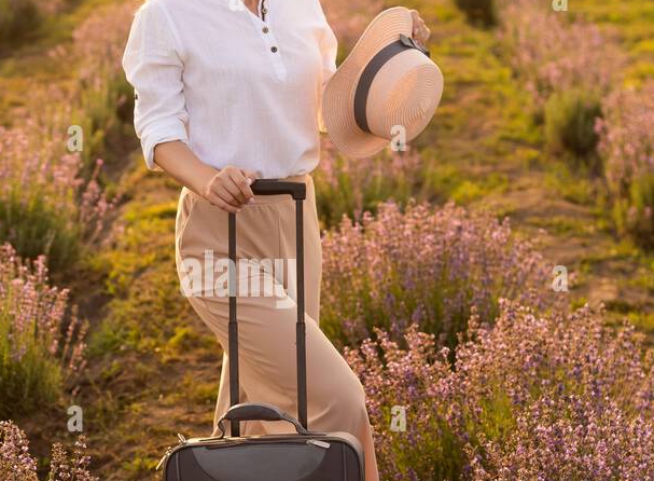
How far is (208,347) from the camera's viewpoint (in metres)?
5.46

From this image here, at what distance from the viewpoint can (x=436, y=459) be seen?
3555 millimetres

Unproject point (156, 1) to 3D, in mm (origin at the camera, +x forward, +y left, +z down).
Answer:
(3088, 462, -644)

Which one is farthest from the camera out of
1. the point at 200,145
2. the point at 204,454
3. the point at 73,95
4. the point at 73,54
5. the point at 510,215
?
the point at 73,54

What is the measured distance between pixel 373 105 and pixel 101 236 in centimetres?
403

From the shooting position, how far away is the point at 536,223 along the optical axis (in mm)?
7257

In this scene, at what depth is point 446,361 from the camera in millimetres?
3985

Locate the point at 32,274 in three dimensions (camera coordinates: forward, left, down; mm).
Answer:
(5282, 1396, 158)

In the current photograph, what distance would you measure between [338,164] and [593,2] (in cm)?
947

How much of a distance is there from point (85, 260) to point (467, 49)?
7.05 metres

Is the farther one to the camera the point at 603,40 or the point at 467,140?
the point at 603,40

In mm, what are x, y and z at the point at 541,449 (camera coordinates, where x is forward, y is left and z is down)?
(3083, -580, 566)

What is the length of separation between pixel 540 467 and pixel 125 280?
139 inches

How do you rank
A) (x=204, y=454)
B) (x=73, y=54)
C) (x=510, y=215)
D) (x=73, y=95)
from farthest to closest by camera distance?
(x=73, y=54), (x=73, y=95), (x=510, y=215), (x=204, y=454)

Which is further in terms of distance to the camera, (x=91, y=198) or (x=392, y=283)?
(x=91, y=198)

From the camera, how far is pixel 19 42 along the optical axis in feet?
42.1

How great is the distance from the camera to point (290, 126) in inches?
125

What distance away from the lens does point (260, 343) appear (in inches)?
117

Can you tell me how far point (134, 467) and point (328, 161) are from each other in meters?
2.98

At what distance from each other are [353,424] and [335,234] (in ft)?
7.69

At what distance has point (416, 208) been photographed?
17.5 ft

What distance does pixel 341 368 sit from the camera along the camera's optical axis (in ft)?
9.72
